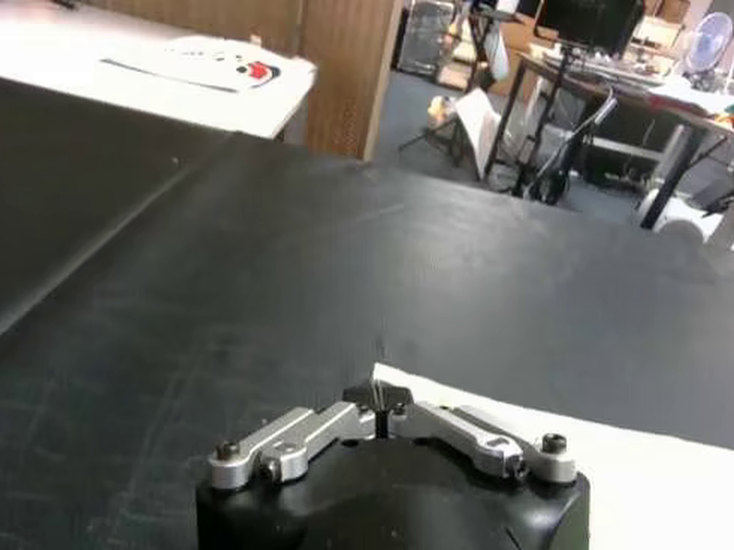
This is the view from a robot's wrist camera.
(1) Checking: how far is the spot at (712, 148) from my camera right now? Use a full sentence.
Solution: Relative to the camera, the spot at (712, 148) sits at a depth of 3130 millimetres.
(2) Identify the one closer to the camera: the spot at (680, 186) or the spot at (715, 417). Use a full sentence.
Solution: In the comparison between the spot at (680, 186) and the spot at (715, 417), the closer to the camera is the spot at (715, 417).
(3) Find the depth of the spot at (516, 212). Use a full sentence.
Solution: The spot at (516, 212) has a depth from the camera of 503 millimetres.
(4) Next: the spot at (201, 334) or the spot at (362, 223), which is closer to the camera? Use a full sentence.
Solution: Looking at the spot at (201, 334) and the spot at (362, 223), what sits nearer the lens is the spot at (201, 334).
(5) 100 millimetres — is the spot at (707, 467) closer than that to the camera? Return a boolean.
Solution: False
